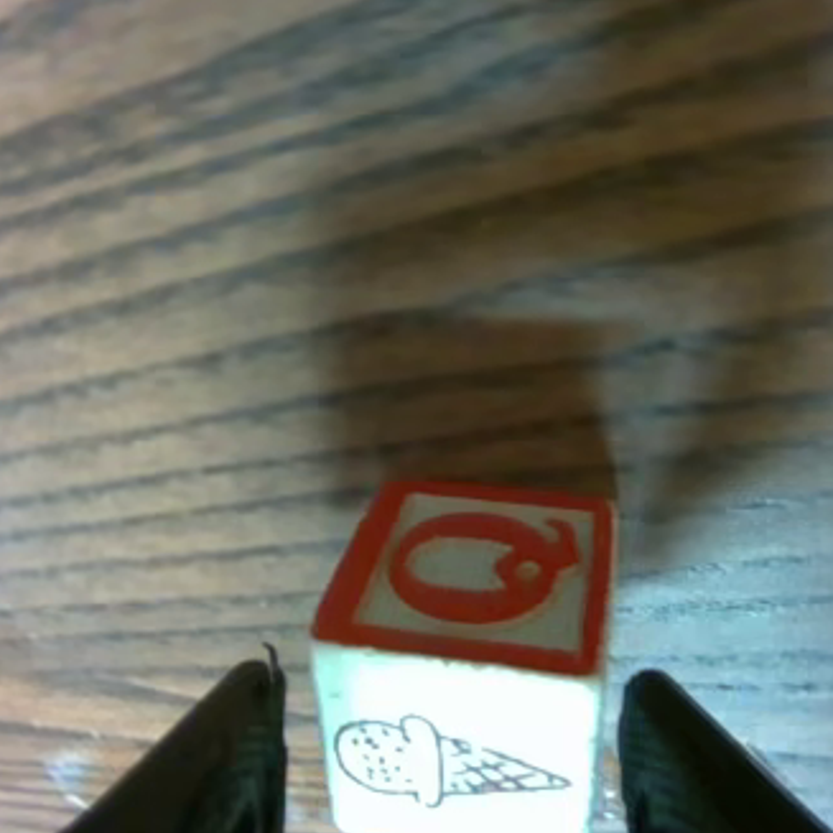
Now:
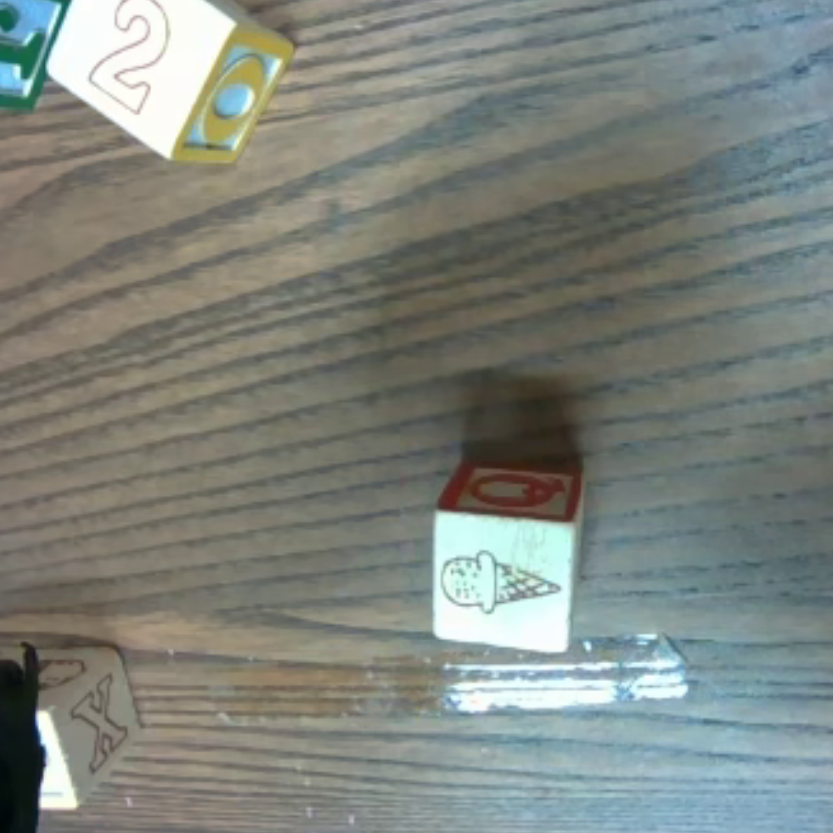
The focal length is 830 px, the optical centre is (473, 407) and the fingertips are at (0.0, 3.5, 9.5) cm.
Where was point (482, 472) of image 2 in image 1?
[421, 508]
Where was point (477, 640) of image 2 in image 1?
out of view
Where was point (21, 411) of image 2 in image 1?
out of view
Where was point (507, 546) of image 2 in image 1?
[461, 709]
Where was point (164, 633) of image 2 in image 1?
out of view
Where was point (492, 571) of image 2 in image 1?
[434, 748]
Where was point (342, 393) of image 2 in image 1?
[156, 353]
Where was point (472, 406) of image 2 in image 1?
[400, 378]
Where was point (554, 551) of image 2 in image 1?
[555, 720]
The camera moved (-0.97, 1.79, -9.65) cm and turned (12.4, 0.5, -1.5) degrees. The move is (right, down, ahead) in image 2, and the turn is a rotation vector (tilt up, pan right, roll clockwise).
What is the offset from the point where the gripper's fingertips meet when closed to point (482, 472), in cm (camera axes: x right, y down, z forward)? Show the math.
Match in image 1: (421, 508)
Lens distortion: small
Without the rotation = (421, 508) rotated by (-12.4, -0.5, 1.5) degrees = (406, 697)
Disparity in y = 697 - 472 = 225 px
Pixels from centre = 697 - 407 = 290 px
Depth = (focal length × move down - pixels from centre × move ahead) / disparity = (830 × 1.79 - 290 × (-9.65)) / 225 = (1485.7 - (-2798.5)) / 225 = 4284.2 / 225 = 19.0 cm
Right of the camera = (x - centre x) × depth / focal length = (482 - 473) × 19.0 / 830 = 0.2 cm
Down from the camera = (y - centre y) × depth / focal length = (472 - 407) × 19.0 / 830 = 1.5 cm
Offset = (right, down, depth) - fingertips = (0.2, 1.5, 19.0) - (0.0, 3.5, 9.5) = (0.2, -2.0, 9.5) cm
Between the fingers? no
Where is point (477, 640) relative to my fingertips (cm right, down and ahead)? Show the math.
Match in image 1: out of view, so can't triangulate
Depth ≈ 17.6 cm
Right of the camera = (x - centre x) × depth / focal length = (477 - 473) × 17.6 / 830 = 0.1 cm
Down from the camera = (y - centre y) × depth / focal length = (640 - 407) × 17.6 / 830 = 4.9 cm
Offset = (right, down, depth) - fingertips = (0.1, 4.9, 17.6) - (0.0, 3.5, 9.5) = (0.1, 1.4, 8.1) cm
Between the fingers? no
